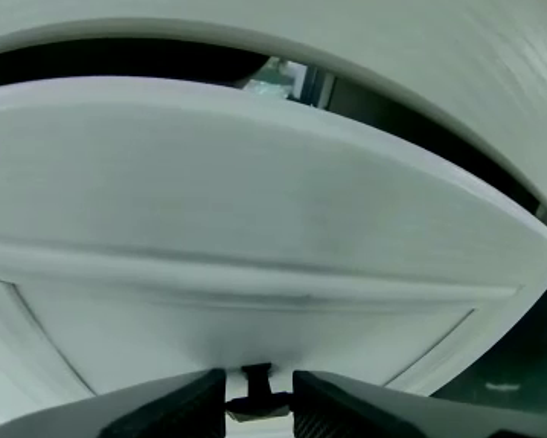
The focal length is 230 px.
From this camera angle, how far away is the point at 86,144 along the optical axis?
38mm

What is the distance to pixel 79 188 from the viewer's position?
0.042 meters

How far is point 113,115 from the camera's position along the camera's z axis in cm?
3.7

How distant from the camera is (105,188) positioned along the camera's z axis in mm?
43

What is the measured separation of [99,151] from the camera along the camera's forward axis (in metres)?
0.039

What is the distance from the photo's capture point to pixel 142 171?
4.4cm

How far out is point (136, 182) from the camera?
44mm

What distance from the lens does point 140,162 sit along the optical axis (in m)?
0.043
